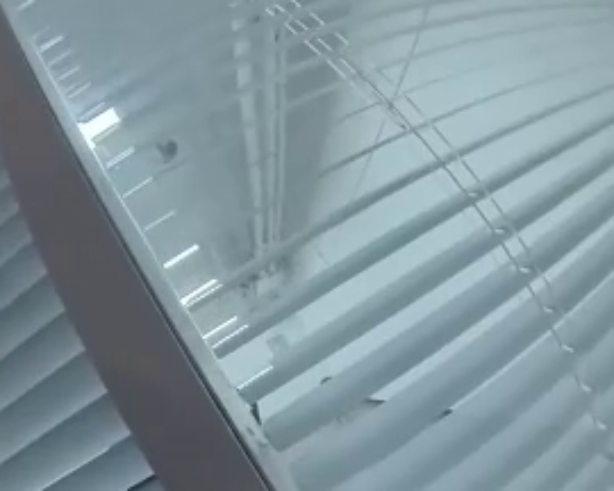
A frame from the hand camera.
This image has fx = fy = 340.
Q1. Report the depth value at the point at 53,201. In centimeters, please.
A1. Around 11.7 cm.

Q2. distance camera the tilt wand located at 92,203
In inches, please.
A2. About 4.6 in.

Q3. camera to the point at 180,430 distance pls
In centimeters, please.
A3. Roughly 9.0 cm.

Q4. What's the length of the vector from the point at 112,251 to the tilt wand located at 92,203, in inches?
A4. About 0.9 in.

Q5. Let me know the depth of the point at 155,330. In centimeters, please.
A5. I'd estimate 10.2 cm.

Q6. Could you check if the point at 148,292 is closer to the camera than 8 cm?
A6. No

